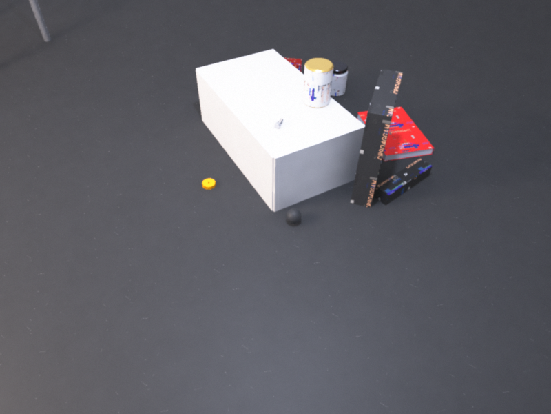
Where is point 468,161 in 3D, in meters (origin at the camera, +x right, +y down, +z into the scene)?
(0.580, -0.136, 1.304)

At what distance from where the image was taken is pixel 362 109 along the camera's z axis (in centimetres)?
149.6

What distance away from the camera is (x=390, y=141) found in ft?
4.374

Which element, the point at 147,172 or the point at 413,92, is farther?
the point at 413,92

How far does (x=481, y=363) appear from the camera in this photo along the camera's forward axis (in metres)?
0.865

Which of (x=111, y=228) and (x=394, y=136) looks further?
(x=394, y=136)

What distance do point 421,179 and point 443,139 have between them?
0.230 m

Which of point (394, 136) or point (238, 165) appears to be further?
point (394, 136)

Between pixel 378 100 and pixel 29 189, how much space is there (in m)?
0.960

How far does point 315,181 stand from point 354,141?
5.72 inches

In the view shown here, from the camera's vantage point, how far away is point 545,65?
173.1 cm

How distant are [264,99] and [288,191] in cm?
27.4

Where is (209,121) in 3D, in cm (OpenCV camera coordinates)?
(-21.0, -27.1, 137.4)

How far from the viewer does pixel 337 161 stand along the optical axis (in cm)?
114.7

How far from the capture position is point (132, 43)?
1827 millimetres

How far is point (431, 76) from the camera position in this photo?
5.446 ft

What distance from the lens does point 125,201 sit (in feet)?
3.839
